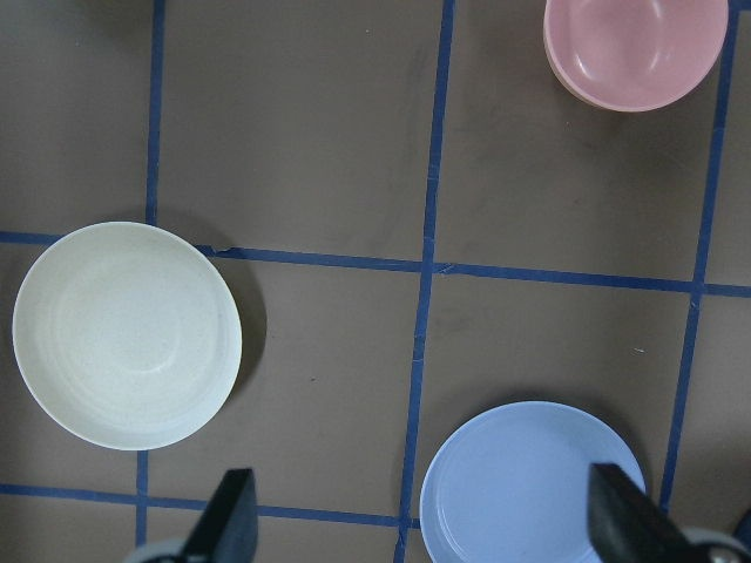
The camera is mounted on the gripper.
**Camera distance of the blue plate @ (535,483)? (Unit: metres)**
0.499 metres

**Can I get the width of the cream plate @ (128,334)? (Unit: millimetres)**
200 millimetres

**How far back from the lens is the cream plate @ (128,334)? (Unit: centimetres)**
49.1 centimetres

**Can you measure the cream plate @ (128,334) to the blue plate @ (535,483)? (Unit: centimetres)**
39.3 centimetres

